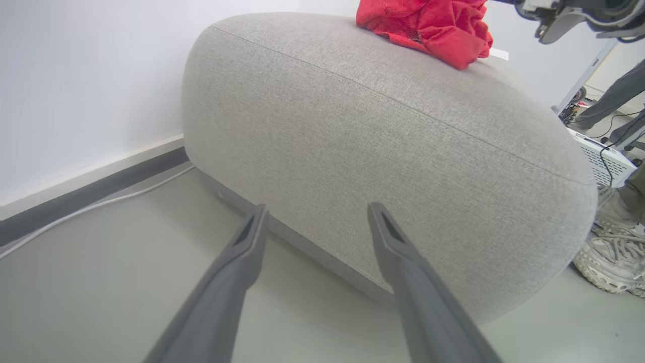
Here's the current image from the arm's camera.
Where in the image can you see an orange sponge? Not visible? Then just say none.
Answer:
none
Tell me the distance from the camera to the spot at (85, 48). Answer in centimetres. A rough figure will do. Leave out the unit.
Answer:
33
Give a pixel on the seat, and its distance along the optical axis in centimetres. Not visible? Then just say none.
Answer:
(378, 141), 24 centimeters
